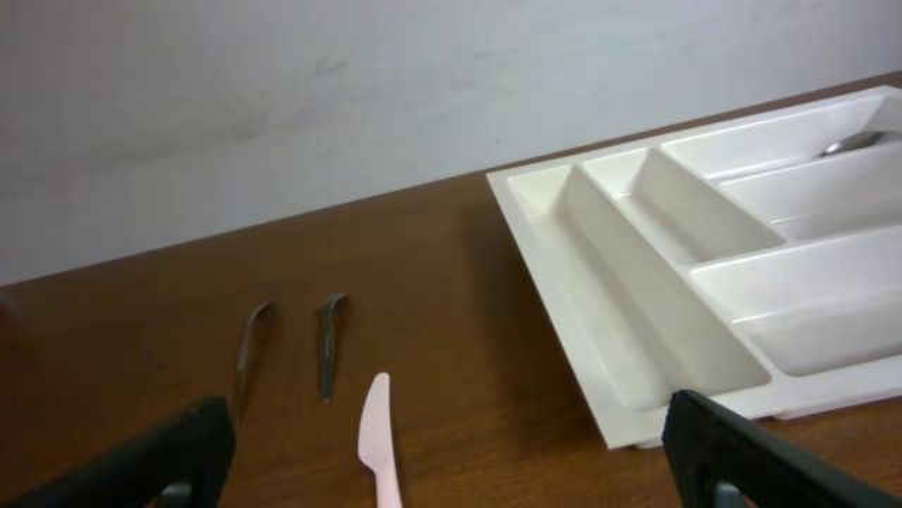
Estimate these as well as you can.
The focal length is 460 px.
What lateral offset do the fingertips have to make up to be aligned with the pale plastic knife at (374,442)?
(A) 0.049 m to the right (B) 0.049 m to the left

(B)

